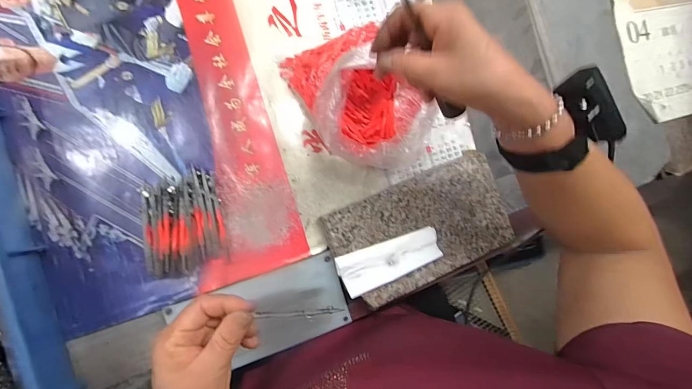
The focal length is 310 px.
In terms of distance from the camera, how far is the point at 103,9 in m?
0.356

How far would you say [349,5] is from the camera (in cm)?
42.6

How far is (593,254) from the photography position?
29.7cm

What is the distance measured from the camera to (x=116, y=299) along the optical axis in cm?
34.9

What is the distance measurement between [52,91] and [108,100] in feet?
0.173

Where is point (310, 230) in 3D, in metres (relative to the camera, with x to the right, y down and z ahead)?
(-0.045, 0.046, 0.399)

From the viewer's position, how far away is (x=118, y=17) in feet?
1.178

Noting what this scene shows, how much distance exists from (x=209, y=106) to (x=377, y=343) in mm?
336

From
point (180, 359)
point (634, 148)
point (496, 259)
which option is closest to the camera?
point (180, 359)

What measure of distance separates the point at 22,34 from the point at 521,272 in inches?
50.03

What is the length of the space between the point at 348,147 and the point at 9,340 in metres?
0.349

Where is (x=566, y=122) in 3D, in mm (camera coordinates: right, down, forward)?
(180, -59, 256)

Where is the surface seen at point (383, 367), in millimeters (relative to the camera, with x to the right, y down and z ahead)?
(35, 161, 290)

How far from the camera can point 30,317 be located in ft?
0.943

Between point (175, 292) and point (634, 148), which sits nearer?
point (175, 292)

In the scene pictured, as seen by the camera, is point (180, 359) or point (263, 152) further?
point (263, 152)

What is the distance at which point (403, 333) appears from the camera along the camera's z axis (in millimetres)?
337

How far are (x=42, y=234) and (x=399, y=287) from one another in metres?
0.407

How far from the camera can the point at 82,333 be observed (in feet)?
1.105

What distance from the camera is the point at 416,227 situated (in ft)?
1.333

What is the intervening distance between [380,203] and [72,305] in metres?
0.361

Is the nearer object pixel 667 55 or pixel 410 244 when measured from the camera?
pixel 410 244

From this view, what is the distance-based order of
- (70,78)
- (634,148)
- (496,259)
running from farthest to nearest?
(496,259) > (634,148) > (70,78)
